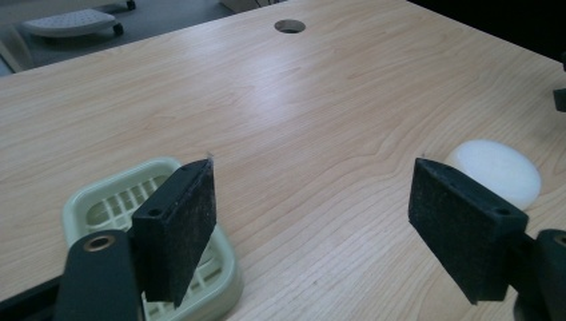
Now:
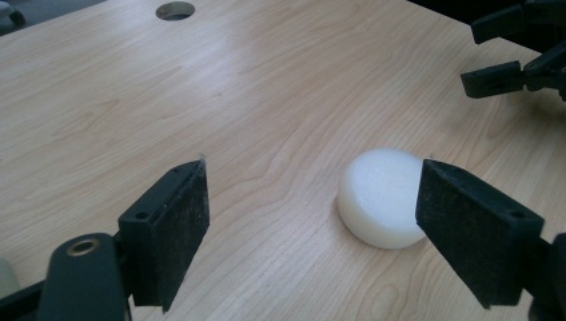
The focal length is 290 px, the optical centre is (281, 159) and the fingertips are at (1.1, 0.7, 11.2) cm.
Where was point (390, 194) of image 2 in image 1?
[494, 172]
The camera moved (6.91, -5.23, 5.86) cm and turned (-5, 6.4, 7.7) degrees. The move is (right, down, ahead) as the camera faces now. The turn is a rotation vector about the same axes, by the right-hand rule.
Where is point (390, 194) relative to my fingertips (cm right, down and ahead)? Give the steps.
Same point in image 1: (494, 172)
Lens distortion: small
Without the rotation = (494, 172) rotated by (5, -6.4, -7.7) degrees = (447, 122)
Parallax in y = 122 - 194 = -72 px
Pixels from centre = 122 - 159 = -37 px
Depth = (focal length · move down - pixels from centre · move ahead) / parallax = (290 · (-5.23) - (-37) · 5.86) / (-72) = (-1516.7 - (-216.82)) / (-72) = -1299.88 / (-72) = 18.1 cm
Right of the camera = (x - centre x) · depth / focal length = (390 - 281) · 18.1 / 290 = 6.8 cm
Down from the camera = (y - centre y) · depth / focal length = (194 - 159) · 18.1 / 290 = 2.2 cm
From the fingertips = (right, down, depth) - fingertips = (6.8, 2.2, 18.1) - (1.1, 0.7, 11.2) = (5.7, 1.5, 6.9) cm
Would closing now pinch that exact spot? no
